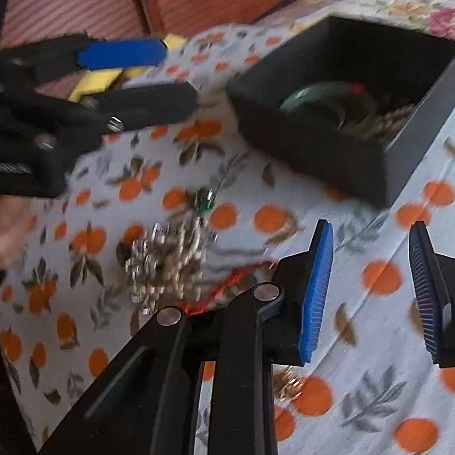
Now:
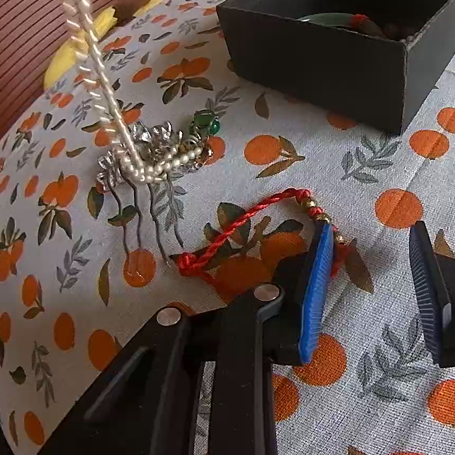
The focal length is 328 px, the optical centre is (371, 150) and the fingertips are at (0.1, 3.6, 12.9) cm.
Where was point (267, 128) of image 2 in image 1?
[273, 199]
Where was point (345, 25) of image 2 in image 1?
[341, 97]
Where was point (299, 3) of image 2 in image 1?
[300, 74]
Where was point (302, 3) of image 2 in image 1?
[303, 73]
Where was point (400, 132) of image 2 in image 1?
[388, 206]
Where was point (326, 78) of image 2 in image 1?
[321, 161]
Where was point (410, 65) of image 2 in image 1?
[390, 159]
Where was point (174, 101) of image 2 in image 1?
[190, 164]
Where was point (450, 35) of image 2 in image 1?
[436, 113]
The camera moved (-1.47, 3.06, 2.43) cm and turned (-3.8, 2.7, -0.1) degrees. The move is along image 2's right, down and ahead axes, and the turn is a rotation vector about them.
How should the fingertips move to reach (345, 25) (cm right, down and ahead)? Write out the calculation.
Match in image 1: (341, 97)
Lens distortion: too large to triangulate
Depth ≈ 21.7 cm
Right of the camera ≈ -1.8 cm
Down from the camera ≈ -8.8 cm
From the fingertips = (right, down, depth) - fingertips = (-1.8, -8.8, 21.7) - (0.1, 3.6, 12.9) = (-1.9, -12.4, 8.8) cm
If I closed now, would that point be between the fingertips? no
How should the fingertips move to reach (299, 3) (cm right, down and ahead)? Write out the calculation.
Match in image 1: (300, 74)
Lens distortion: too large to triangulate
Depth ≈ 23.1 cm
Right of the camera ≈ -5.5 cm
Down from the camera ≈ -11.4 cm
From the fingertips = (right, down, depth) - fingertips = (-5.5, -11.4, 23.1) - (0.1, 3.6, 12.9) = (-5.6, -15.0, 10.2) cm
If I closed now, would that point be between the fingertips? no
